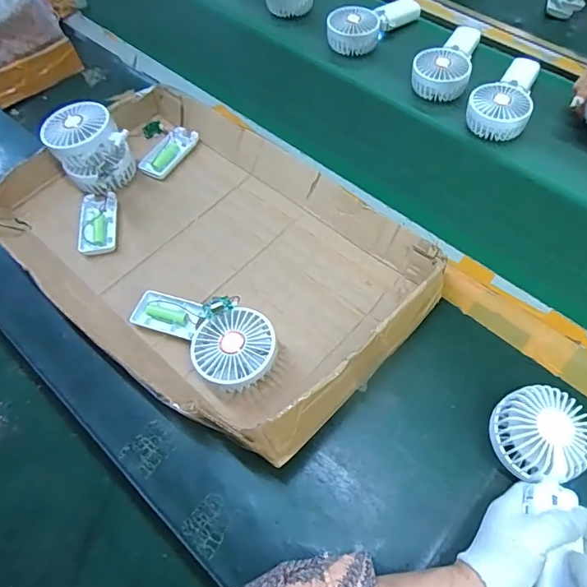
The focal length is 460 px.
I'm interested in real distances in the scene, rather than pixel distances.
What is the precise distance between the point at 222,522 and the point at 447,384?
267 millimetres

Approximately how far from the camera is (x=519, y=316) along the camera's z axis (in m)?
0.503

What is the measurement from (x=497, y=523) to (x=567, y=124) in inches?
22.98

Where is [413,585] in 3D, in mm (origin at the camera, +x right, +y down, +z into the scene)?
(93, 227, 337)

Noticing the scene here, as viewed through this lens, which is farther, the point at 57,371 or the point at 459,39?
the point at 459,39

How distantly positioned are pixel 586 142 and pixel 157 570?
1236mm

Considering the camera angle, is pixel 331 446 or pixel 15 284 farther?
pixel 15 284

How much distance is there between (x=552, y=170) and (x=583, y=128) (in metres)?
0.089

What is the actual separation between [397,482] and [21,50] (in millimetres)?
847

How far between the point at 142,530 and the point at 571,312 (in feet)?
3.464

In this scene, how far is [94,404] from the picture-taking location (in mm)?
533

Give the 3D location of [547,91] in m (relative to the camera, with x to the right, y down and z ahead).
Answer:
(0.393, -0.309, 0.681)

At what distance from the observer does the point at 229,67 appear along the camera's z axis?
81.7cm

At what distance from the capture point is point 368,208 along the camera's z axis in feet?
1.848

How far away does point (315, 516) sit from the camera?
1.415 ft

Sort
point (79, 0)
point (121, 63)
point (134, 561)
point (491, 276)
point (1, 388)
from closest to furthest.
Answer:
point (491, 276), point (121, 63), point (79, 0), point (134, 561), point (1, 388)

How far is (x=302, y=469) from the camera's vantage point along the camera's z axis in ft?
1.494

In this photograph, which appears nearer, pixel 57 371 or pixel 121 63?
pixel 57 371

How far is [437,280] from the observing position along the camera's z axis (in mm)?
487

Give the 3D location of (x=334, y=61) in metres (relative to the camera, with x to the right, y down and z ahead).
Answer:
(0.074, -0.394, 0.797)

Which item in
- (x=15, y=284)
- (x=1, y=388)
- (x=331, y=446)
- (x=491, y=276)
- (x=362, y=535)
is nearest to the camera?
(x=362, y=535)

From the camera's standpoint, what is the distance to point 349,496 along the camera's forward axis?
43.4 centimetres

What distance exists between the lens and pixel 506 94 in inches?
25.04
